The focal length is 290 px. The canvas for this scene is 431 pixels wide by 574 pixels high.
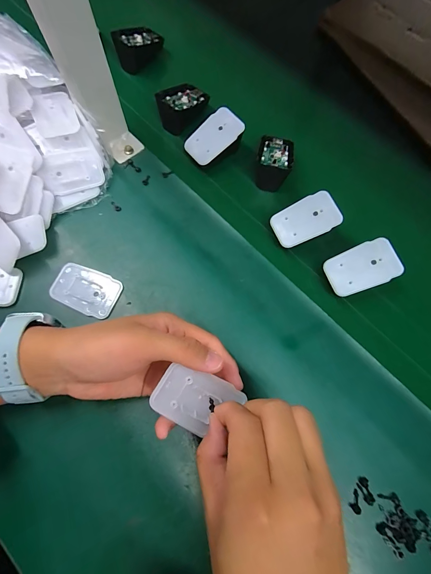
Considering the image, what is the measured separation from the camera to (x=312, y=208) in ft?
1.008

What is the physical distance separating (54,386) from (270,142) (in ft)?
1.136

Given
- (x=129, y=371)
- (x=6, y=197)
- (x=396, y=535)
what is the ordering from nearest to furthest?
1. (x=129, y=371)
2. (x=396, y=535)
3. (x=6, y=197)

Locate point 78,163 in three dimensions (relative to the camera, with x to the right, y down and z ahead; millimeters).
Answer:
(-154, -140, 321)

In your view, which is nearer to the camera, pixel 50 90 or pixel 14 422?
pixel 14 422

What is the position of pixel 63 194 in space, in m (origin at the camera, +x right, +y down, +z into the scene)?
(-0.173, -0.106, 0.324)

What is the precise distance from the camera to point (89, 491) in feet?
0.807

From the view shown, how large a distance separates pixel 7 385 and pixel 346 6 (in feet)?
2.172

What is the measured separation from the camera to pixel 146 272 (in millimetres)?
308

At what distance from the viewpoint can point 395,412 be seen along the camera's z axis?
27.1 cm

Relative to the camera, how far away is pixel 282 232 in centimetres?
31.2

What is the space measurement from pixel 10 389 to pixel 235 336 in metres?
0.191

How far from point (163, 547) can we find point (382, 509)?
0.189 m

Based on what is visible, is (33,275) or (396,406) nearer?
(396,406)

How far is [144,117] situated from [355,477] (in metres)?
0.475

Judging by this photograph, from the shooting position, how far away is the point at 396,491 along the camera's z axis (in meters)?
0.254

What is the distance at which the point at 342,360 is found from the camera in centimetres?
28.3

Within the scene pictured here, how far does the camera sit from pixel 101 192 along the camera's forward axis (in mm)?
331

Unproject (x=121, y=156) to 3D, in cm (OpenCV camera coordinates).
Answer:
(-11.6, -16.1, 35.2)

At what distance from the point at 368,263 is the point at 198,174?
0.746 ft

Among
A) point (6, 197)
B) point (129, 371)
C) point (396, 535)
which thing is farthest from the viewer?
point (6, 197)

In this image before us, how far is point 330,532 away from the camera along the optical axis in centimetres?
14.3
